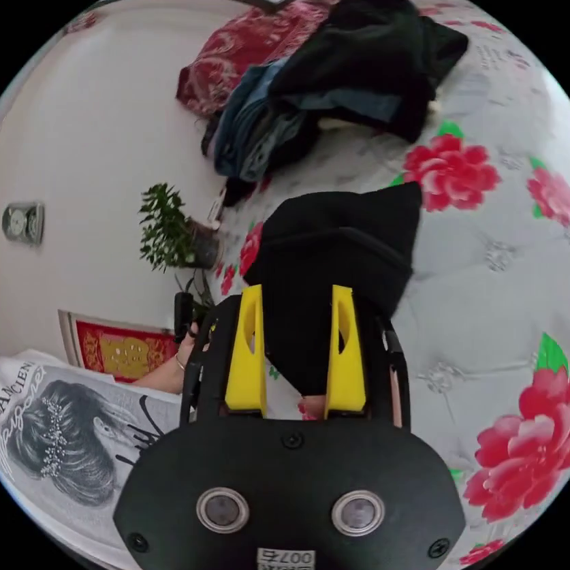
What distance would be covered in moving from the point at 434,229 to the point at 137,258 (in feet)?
5.063

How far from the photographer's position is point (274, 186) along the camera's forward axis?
60.1cm

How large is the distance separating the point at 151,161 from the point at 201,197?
1.406 ft

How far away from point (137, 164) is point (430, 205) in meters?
1.467

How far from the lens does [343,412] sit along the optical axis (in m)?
0.056

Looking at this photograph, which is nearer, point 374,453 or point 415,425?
point 374,453

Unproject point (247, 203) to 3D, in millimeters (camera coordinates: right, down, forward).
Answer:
(-163, -354, 783)

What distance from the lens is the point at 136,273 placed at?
1145 millimetres

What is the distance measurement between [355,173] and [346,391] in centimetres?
38.3

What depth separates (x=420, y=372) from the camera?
0.549ft

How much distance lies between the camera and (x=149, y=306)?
1296 mm

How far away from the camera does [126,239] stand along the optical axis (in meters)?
1.019

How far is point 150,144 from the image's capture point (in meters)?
0.832

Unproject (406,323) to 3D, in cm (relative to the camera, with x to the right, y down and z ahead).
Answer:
(14.6, 4.5, 19.8)

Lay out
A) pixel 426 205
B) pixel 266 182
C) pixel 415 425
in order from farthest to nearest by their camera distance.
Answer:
pixel 266 182, pixel 426 205, pixel 415 425

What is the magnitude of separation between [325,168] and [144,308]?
157.9 cm

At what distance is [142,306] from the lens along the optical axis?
4.146ft

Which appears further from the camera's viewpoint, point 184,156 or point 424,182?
point 184,156

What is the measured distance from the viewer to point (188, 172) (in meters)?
1.032

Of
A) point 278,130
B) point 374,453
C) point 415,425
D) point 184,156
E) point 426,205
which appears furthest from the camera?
point 184,156

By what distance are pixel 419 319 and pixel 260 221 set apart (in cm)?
55.8

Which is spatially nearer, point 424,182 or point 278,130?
point 424,182

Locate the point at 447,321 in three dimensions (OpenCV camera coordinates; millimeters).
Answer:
(177, 38, 161)
